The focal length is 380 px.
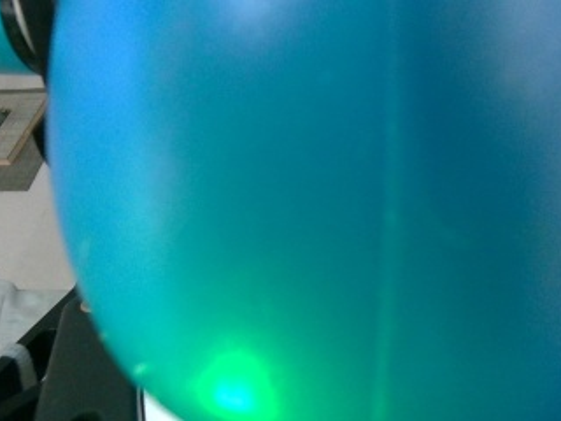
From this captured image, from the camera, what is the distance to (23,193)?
3.736 feet

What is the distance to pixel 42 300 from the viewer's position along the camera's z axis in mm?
375

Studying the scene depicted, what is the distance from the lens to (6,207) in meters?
1.10

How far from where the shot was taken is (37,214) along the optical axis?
108.4 centimetres

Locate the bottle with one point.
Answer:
[337, 211]
